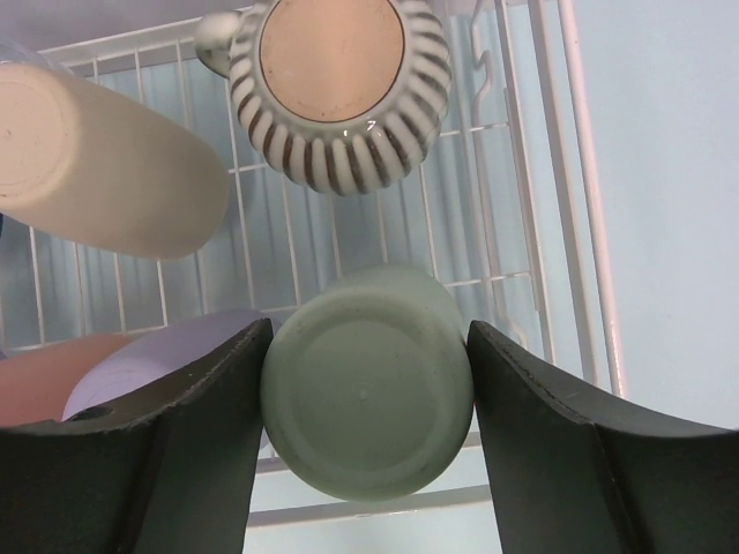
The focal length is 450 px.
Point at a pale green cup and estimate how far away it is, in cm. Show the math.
Location: (367, 399)
Edges: (261, 401), (470, 370)
Size in pixels = sqrt((470 - 261)**2 + (401 - 370)**2) = 211 px
True size ~ 5.6 cm
Distance from the camera = focal length * true size / size in pixels = 450 * 5.6 / 211 = 11.9 cm
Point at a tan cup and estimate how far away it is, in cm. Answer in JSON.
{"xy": [105, 172], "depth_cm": 16.8}
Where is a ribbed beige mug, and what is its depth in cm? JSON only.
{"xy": [334, 87], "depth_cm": 17.7}
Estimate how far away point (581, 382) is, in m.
0.094
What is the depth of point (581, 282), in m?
0.186
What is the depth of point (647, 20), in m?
0.285
